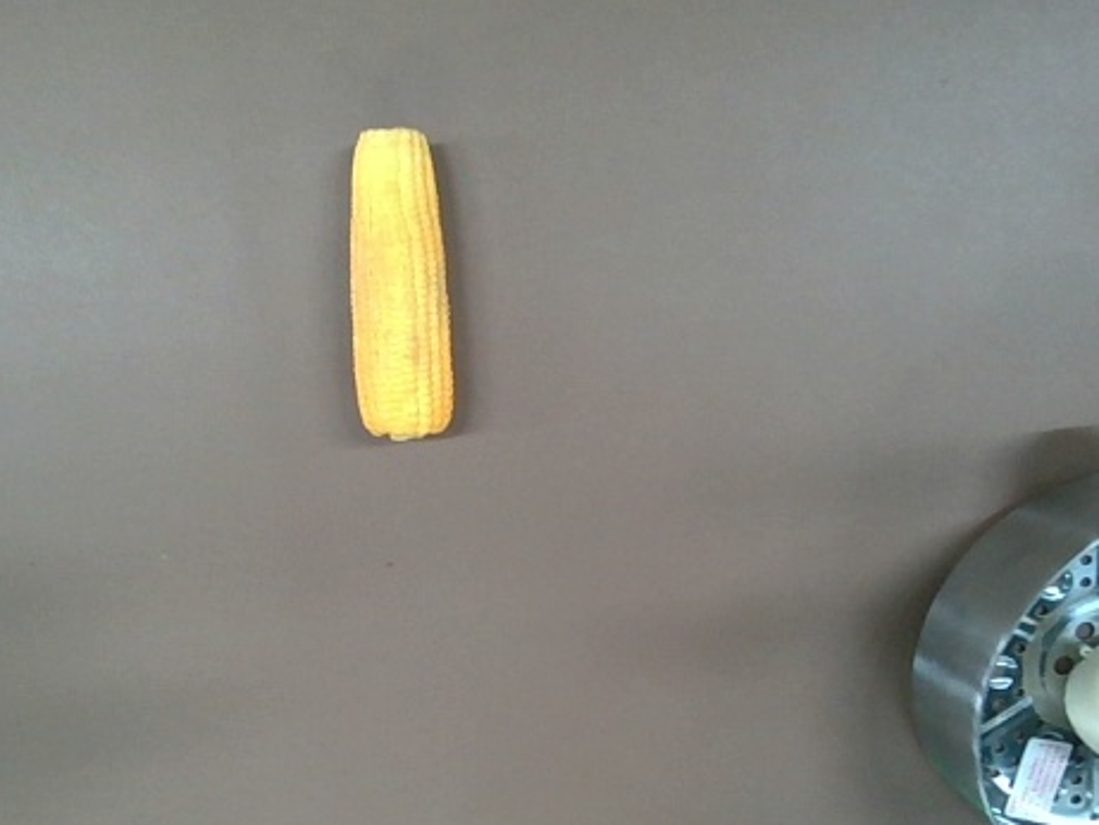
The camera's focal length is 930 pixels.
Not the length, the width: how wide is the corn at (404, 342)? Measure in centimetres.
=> Probably around 4.7 centimetres.
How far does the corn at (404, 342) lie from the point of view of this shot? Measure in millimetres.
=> Its depth is about 465 millimetres.
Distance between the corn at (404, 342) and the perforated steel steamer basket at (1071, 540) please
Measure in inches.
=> Best guess: 13.9 inches.
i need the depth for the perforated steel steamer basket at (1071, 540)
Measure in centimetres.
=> The depth is 46.6 centimetres.
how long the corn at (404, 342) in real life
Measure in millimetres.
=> It's 154 millimetres long.
